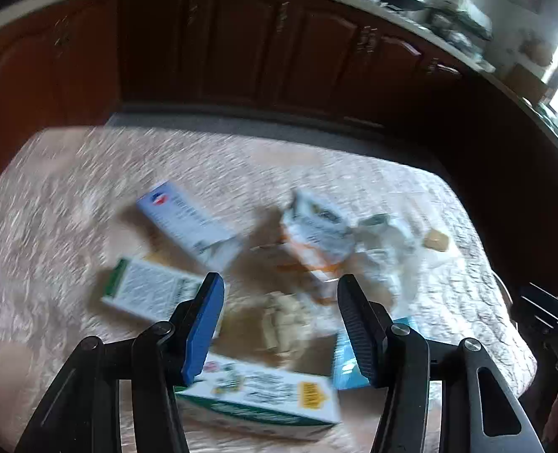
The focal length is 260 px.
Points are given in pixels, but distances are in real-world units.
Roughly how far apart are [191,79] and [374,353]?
134.7 centimetres

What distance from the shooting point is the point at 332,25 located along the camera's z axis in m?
0.90

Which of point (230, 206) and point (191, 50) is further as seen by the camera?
point (191, 50)

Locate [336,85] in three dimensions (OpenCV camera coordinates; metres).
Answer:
(0.301, -0.737, 1.183)

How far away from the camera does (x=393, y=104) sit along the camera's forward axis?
1283 millimetres

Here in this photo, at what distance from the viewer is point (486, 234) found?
1125 mm

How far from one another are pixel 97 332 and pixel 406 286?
32.4 cm

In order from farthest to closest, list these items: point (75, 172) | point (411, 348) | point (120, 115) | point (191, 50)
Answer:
point (120, 115), point (191, 50), point (75, 172), point (411, 348)

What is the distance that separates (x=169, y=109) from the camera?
1182mm

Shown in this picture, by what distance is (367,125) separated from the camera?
1.41 metres

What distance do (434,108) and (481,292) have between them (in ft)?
4.80

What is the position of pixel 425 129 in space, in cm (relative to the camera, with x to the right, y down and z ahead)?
(97.7, -63.8, 143.0)

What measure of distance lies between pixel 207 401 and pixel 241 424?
3.1 centimetres

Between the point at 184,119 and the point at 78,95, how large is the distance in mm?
598

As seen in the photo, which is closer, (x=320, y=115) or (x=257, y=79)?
(x=257, y=79)

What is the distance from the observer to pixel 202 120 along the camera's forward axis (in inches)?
48.15

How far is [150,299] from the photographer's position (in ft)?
0.62

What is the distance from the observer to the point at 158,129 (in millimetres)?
346

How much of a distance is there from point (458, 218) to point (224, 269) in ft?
1.34

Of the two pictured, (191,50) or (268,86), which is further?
(268,86)

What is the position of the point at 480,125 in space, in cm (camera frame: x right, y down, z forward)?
(120.7, -59.2, 110.8)

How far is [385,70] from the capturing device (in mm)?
1100

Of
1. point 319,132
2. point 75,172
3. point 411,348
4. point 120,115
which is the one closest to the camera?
point 411,348
